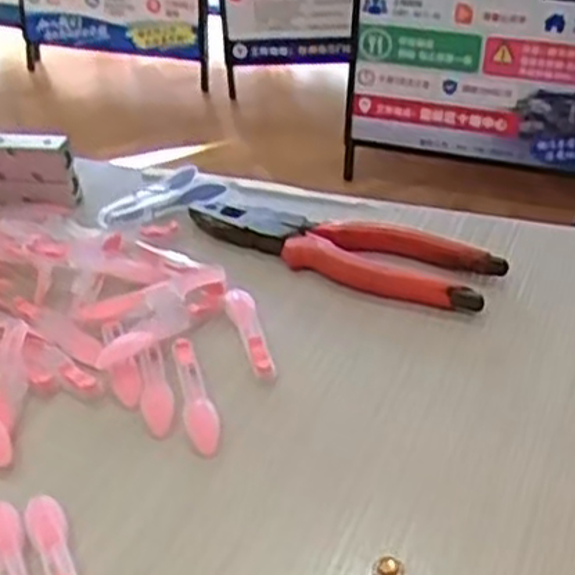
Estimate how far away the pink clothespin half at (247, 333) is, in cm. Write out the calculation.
Opposite edges: (230, 288), (273, 379)
Real size parallel to the image plane ≈ 4.9 cm
Size in the image = √((273 − 230)² + (379 − 288)²) = 101 px
Focal length ≈ 900 px
Distance from the camera = focal length × real size / size in the image = 900 × 4.9 / 101 = 43.7 cm
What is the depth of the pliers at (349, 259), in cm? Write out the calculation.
Opposite edges: (189, 211), (507, 274)
Real size parallel to the image plane ≈ 17.5 cm
Size in the image = √((507 − 189)² + (274 − 211)²) = 324 px
Distance from the camera = focal length × real size / size in the image = 900 × 17.5 / 324 = 48.6 cm
